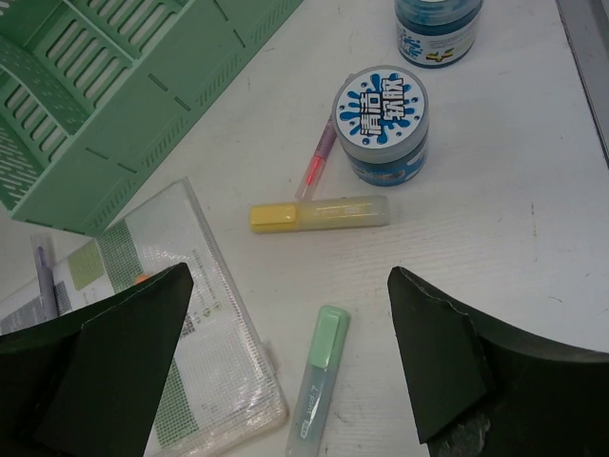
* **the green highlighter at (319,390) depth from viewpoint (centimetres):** 28
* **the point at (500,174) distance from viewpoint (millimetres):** 278
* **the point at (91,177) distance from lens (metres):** 0.33
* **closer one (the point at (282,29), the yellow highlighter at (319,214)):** yellow highlighter at (319,214)
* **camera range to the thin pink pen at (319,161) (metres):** 0.32
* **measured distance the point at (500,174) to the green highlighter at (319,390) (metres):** 0.21
